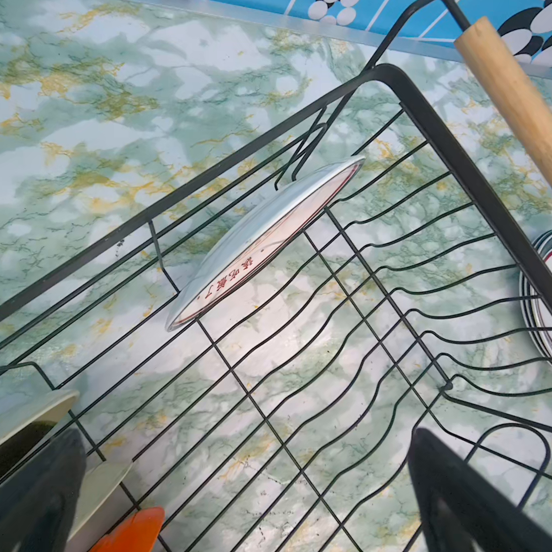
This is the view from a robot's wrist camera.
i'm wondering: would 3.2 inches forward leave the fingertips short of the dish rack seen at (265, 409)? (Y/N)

Y

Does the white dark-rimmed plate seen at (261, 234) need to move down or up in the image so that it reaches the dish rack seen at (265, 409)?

down

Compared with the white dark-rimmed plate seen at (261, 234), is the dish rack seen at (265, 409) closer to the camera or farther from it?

farther

